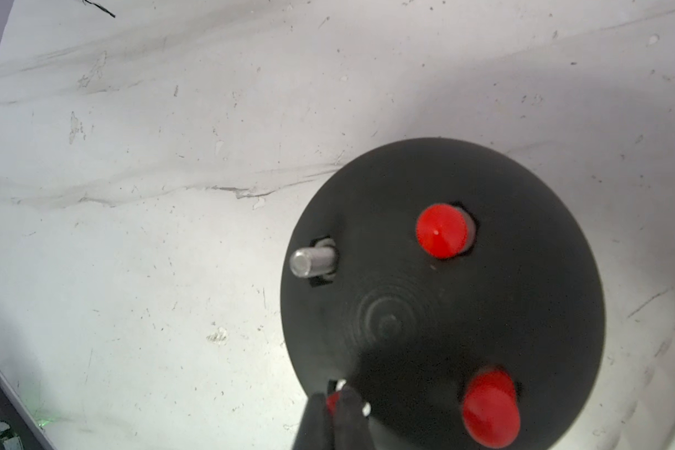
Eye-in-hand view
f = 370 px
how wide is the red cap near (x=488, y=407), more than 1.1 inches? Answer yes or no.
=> No.
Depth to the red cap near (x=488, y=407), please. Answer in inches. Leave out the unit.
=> 3.3
